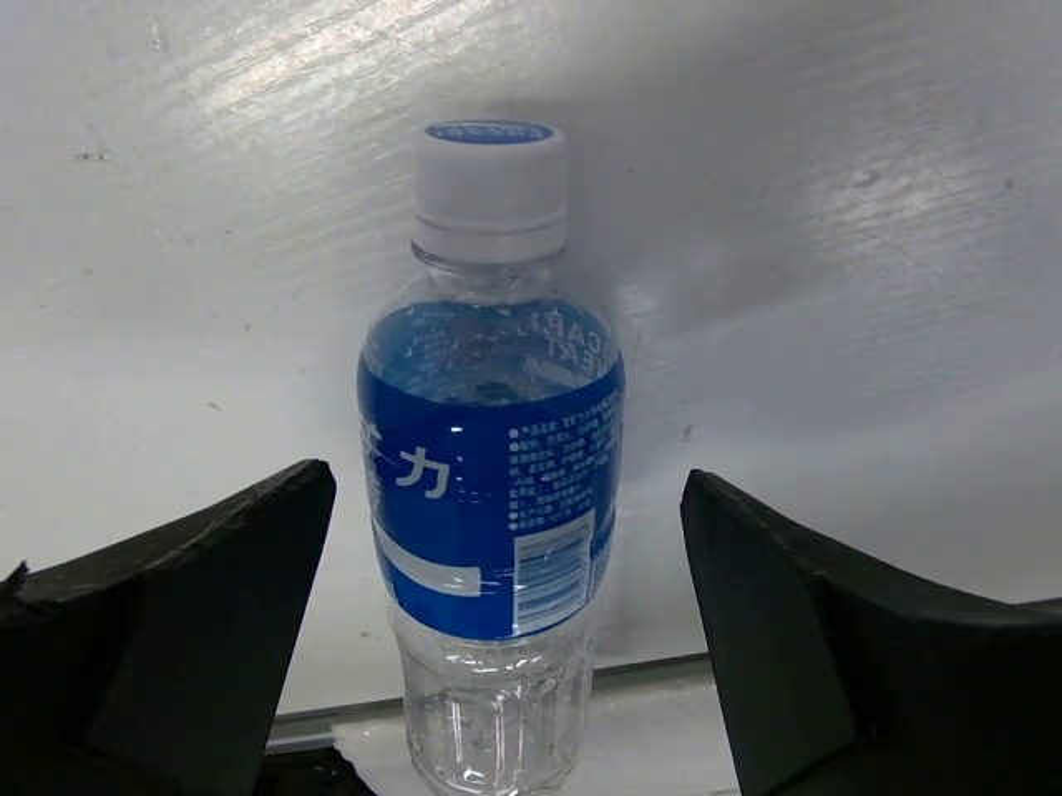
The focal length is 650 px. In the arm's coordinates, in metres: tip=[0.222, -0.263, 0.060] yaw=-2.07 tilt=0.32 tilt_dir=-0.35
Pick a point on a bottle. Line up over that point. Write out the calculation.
Bottle: at (477, 485)
Going straight down, the gripper lands at: (519, 376)
Error right in the image ≈ -0.004 m
Error up in the image ≈ 0.011 m (measured parallel to the ground, though from here the point appears below the landing spot)
Image right, in the arm's axes = (cos(yaw), sin(yaw)) = (cos(-2.07), sin(-2.07)) = (-0.479, -0.878)
Image up, in the arm's axes = (-sin(yaw), cos(yaw)) = (0.878, -0.479)
Move = error right × image right + error up × image up = -0.004 × (-0.479, -0.878) + 0.011 × (0.878, -0.479) = (0.012, -0.002) m
Goal = tip + move = (0.222, -0.263) + (0.012, -0.002) = (0.234, -0.265) m
Distance to move = √(0.012² + (-0.002)²) = 0.012 m
Already lined up (within 0.02 m)? 0.012 < 0.02, so yes
